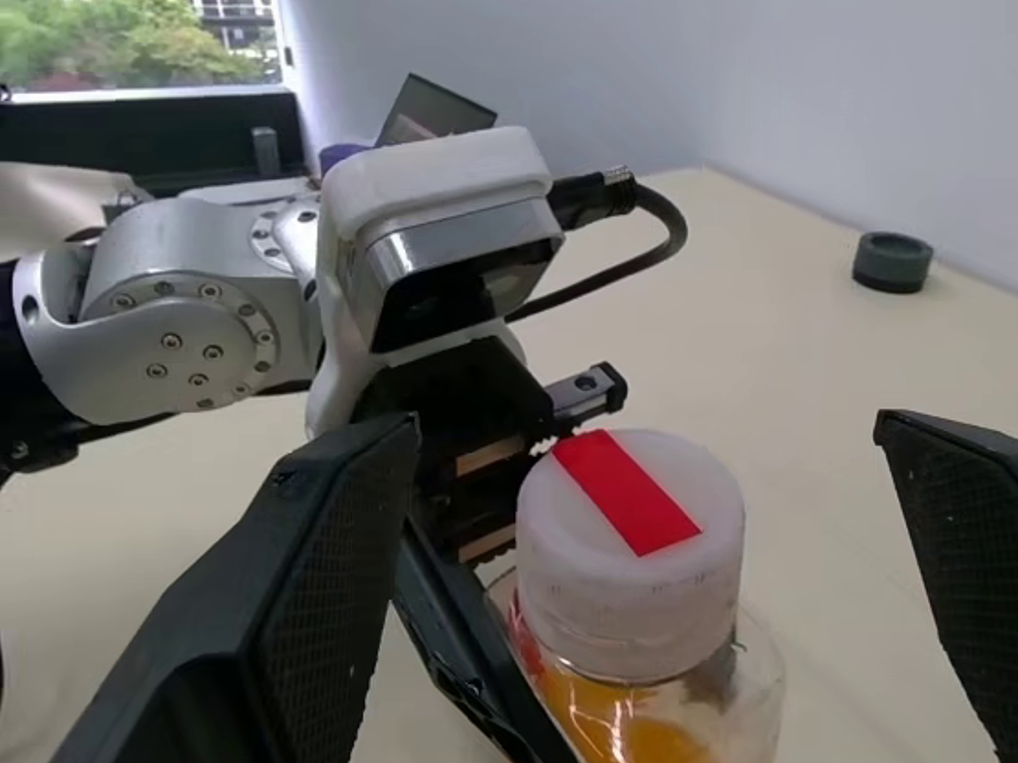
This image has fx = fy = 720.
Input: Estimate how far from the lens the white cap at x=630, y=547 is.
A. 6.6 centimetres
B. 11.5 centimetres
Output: B
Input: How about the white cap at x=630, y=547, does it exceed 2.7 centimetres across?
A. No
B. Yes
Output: B
